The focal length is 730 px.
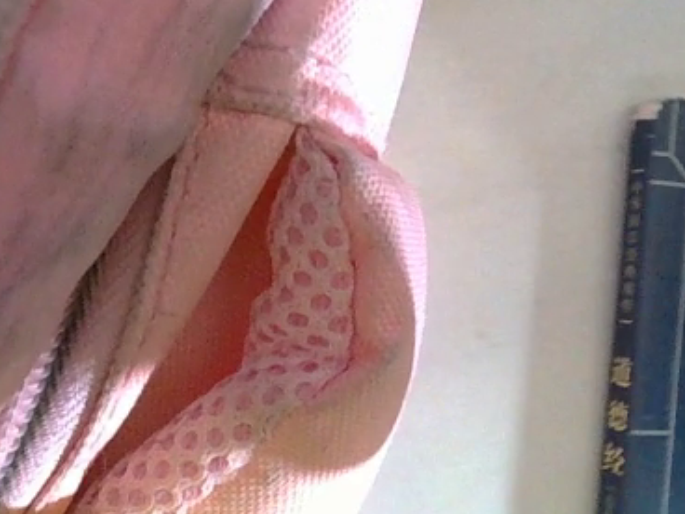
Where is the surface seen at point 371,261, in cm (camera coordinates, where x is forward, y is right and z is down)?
(9.1, 0.4, 0.1)

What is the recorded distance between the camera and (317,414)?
8.9cm

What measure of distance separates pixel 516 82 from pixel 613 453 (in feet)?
0.25

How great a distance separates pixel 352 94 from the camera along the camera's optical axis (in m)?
0.10

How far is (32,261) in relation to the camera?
78mm

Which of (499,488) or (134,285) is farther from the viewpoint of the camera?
(499,488)

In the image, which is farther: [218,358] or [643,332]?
[643,332]

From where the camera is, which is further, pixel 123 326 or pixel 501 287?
pixel 501 287

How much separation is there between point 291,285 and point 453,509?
0.07 m

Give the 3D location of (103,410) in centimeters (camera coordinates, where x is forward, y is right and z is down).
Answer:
(8.5, -2.8, 1.8)

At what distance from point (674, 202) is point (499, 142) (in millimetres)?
39

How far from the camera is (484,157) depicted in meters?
0.14

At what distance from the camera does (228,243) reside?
0.299 feet

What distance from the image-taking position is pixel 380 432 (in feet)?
0.30

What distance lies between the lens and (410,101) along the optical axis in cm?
13.5

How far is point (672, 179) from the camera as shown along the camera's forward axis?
14.8 cm

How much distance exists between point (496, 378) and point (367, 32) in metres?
0.07

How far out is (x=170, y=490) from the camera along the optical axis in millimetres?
87

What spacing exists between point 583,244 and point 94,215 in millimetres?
99

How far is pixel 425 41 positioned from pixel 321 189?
0.06 meters

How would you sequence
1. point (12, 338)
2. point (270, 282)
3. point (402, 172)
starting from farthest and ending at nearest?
point (402, 172) → point (270, 282) → point (12, 338)

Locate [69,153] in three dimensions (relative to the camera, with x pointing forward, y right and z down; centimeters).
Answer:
(7.9, -2.9, -1.1)

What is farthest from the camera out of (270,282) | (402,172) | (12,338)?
(402,172)
